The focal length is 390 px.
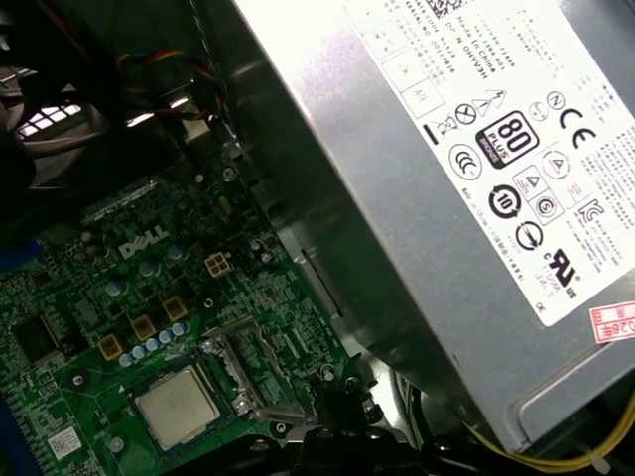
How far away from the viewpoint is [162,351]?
0.204 m

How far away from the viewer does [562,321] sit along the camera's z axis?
76 mm

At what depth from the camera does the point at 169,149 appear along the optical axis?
0.186 meters

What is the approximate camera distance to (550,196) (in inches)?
3.12

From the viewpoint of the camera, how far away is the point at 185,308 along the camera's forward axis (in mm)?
200

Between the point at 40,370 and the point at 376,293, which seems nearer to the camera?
the point at 376,293

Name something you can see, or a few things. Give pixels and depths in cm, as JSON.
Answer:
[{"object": "big grey box", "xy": [476, 198], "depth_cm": 7.8}, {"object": "cpu", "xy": [180, 407], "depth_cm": 19.7}]

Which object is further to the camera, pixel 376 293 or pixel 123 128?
pixel 123 128

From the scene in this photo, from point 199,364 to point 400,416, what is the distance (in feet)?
0.369

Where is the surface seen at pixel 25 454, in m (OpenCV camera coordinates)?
(-0.141, 0.103, 0.189)

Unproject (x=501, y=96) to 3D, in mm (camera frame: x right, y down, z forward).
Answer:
(38, -30, 81)

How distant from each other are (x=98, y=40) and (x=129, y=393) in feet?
0.529

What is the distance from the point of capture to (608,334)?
7.7 cm

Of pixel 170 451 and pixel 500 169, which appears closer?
pixel 500 169

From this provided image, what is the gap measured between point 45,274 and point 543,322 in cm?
22.5

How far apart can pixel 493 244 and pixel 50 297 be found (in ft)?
0.708

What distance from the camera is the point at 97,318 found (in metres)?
0.203

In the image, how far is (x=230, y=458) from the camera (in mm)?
94
